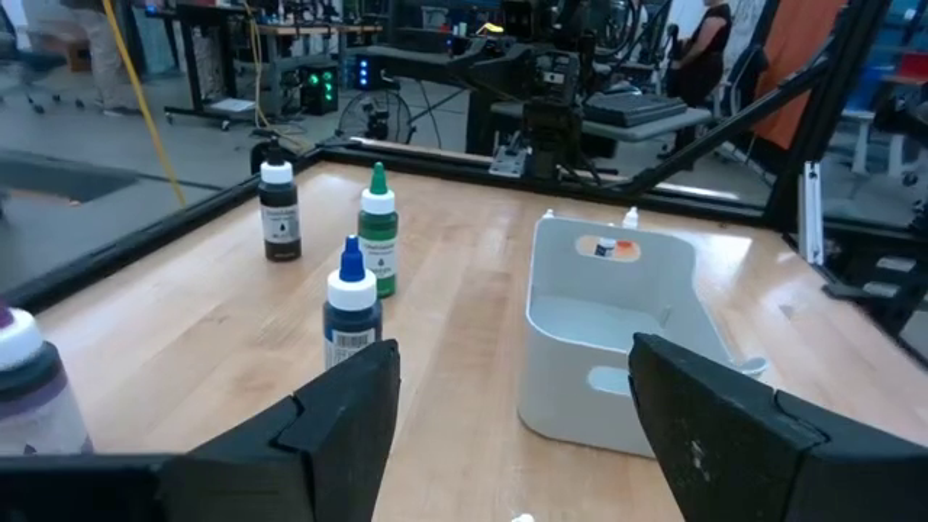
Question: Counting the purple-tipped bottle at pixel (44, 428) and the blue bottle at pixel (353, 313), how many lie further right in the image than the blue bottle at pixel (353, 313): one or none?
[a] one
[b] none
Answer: [b] none

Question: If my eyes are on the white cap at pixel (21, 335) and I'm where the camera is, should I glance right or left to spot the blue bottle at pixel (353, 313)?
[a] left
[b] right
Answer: [b] right

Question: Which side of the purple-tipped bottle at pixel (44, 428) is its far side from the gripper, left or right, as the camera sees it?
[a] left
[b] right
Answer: [a] left

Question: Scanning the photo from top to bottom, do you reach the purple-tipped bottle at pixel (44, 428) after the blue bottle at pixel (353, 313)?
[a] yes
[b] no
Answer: [a] yes

